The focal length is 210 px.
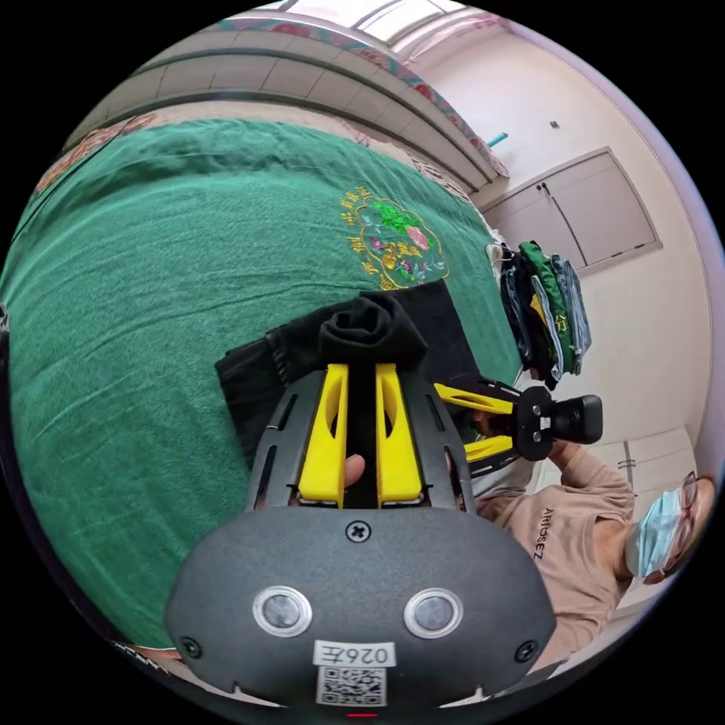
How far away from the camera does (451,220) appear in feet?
1.98

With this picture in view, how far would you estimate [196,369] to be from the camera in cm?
15.9

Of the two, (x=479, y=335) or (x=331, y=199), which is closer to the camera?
(x=331, y=199)

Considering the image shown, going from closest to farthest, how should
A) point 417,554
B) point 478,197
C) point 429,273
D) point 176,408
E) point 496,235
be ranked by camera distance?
1. point 417,554
2. point 176,408
3. point 429,273
4. point 496,235
5. point 478,197

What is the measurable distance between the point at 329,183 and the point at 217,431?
0.44 metres

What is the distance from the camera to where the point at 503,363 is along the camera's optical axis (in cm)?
56.1

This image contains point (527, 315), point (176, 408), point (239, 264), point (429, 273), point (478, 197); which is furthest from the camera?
point (478, 197)

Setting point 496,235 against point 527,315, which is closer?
point 527,315

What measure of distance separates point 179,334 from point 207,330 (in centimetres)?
2.9

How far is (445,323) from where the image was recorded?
375 millimetres

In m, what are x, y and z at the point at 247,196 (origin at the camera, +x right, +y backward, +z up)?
(-0.166, -0.211, 0.242)

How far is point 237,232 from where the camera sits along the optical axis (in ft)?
0.65

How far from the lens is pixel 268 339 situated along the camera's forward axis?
17.6 cm

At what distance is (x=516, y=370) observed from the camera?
636 mm

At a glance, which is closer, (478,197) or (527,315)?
(527,315)

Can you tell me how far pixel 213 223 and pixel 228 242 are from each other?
0.127 feet

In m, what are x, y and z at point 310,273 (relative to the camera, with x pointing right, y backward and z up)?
(-0.069, -0.248, 0.120)

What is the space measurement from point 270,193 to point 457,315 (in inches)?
15.87

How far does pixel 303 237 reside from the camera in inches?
9.89

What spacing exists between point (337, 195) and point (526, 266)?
0.71 meters

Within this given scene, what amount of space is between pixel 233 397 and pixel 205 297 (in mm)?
109

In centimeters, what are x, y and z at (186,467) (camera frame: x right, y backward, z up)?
(-15.9, -13.5, -8.8)

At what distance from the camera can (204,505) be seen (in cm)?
13.4
